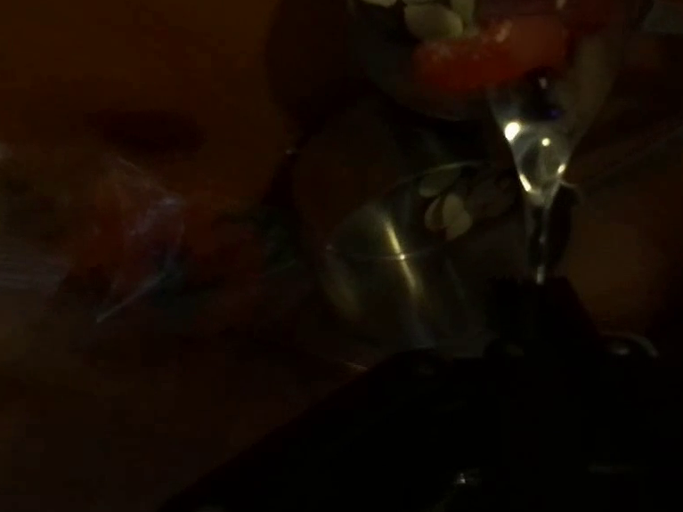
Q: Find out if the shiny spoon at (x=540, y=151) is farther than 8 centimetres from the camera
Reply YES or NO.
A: YES
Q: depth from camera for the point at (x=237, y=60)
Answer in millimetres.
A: Maybe 182 millimetres.
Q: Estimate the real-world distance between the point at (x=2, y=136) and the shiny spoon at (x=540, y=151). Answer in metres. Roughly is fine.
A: Roughly 0.15 metres.
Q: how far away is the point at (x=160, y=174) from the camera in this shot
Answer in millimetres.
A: I'd say 213 millimetres.
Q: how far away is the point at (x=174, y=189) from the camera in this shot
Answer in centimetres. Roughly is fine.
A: Around 22 centimetres.
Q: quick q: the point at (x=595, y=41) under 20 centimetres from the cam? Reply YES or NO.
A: YES
